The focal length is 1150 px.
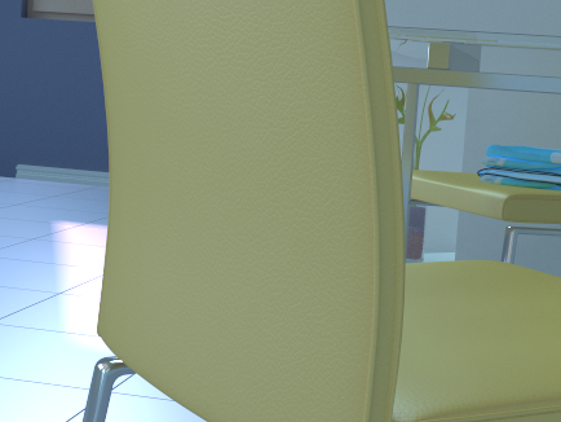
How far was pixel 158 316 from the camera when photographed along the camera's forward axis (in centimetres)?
73

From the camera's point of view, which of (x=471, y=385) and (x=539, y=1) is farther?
(x=539, y=1)

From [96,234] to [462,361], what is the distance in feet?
9.83

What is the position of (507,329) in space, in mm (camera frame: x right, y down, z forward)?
(155, 80, 788)

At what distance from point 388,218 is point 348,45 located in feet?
0.28

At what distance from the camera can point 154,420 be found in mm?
1772

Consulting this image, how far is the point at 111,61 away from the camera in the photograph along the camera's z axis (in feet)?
2.59

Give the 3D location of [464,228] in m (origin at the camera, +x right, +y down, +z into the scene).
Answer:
(0.40, 0.04, 2.52)

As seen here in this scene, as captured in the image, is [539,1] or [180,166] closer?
[180,166]

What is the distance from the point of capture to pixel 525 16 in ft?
8.03

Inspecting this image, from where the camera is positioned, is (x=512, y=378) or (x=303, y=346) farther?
(x=512, y=378)

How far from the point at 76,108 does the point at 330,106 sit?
4.57m

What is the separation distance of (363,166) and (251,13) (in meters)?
0.11

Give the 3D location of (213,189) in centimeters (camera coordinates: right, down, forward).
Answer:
(-4, -1, 66)

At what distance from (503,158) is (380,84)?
145cm

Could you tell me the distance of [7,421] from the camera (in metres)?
1.71

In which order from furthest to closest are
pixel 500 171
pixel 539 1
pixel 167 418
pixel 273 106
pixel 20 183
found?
pixel 20 183
pixel 539 1
pixel 500 171
pixel 167 418
pixel 273 106

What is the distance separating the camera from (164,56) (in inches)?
27.1

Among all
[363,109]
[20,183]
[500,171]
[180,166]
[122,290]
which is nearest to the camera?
[363,109]

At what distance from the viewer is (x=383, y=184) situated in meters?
0.56

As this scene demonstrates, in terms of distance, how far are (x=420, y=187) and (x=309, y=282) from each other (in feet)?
4.59

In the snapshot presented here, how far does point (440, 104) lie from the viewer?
2.86 meters

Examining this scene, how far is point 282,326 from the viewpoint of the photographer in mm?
610
